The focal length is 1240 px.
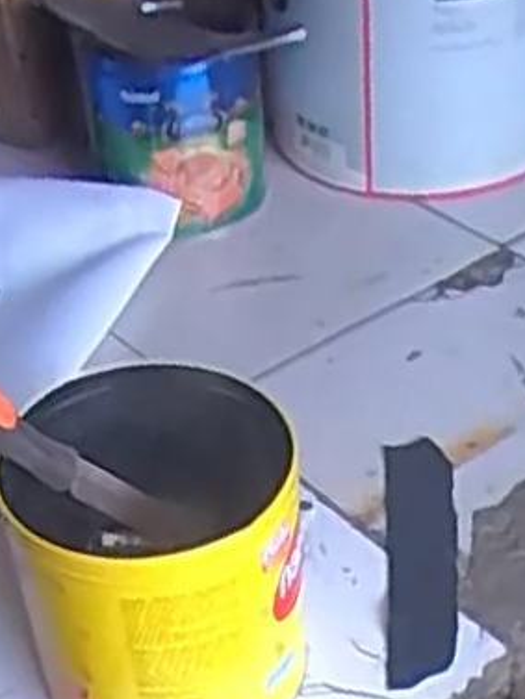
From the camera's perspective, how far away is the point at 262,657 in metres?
0.62

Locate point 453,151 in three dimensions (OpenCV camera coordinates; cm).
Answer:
(15.4, -15.8, 102.9)

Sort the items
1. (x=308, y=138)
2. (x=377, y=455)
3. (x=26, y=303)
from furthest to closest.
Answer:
(x=308, y=138) → (x=26, y=303) → (x=377, y=455)

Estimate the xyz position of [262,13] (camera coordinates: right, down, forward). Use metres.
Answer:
(-0.001, -0.271, 1.046)

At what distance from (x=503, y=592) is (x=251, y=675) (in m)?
0.18

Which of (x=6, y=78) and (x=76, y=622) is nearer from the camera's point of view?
(x=76, y=622)

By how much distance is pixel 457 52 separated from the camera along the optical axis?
97.9 cm

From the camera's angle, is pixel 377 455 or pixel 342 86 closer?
pixel 377 455

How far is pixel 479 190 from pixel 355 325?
205mm

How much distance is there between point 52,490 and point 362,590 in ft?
0.66

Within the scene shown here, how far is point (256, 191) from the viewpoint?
3.479ft

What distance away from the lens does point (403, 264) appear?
3.386 ft

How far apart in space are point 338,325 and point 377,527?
0.22 metres

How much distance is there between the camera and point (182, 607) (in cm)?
56.3

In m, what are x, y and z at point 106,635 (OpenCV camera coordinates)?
(-0.074, 0.136, 0.577)

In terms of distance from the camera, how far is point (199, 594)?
55.9 centimetres

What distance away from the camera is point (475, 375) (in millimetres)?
866

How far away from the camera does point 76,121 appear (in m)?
1.15

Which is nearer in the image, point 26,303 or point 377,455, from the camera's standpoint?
point 377,455

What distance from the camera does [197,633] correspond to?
0.58 m

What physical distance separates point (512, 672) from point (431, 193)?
1.556 ft

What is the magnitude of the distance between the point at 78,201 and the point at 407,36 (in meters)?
0.28

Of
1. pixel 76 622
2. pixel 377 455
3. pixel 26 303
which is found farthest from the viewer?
pixel 26 303
